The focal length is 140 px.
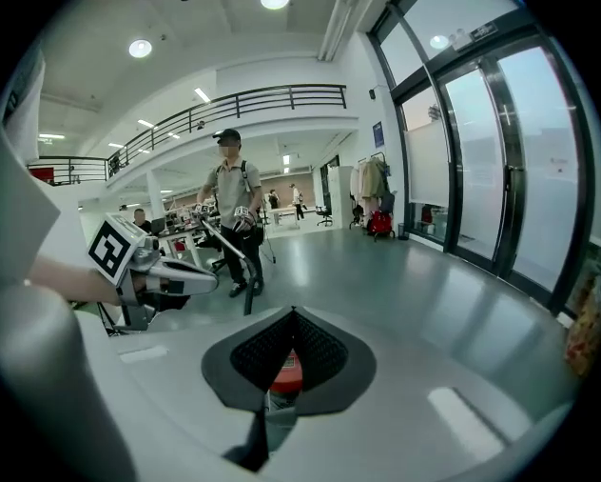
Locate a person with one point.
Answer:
(232, 212)

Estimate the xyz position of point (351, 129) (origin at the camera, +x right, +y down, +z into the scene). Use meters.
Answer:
(1.163, -2.522, 2.653)

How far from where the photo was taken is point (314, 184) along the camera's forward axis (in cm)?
491.2

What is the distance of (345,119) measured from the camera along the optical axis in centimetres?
256.1

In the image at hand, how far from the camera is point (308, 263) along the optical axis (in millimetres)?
2004

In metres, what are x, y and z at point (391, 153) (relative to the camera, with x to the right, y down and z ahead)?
(1.536, -1.456, 1.959)

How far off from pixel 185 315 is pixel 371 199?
10.210 ft

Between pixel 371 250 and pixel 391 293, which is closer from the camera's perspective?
pixel 391 293

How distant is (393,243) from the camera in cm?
218.9

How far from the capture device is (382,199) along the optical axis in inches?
83.11

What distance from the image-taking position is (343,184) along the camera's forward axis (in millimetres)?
3427

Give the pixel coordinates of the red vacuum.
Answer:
(287, 371)

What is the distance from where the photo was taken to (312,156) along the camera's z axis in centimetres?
452.6

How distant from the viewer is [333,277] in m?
1.573

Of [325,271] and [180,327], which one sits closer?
[180,327]

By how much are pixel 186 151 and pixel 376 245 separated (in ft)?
14.079

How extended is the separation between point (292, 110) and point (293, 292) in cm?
333.6

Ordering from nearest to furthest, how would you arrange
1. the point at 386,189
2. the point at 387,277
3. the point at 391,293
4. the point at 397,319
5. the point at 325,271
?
the point at 397,319 < the point at 391,293 < the point at 387,277 < the point at 325,271 < the point at 386,189

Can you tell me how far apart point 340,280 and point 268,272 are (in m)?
0.936
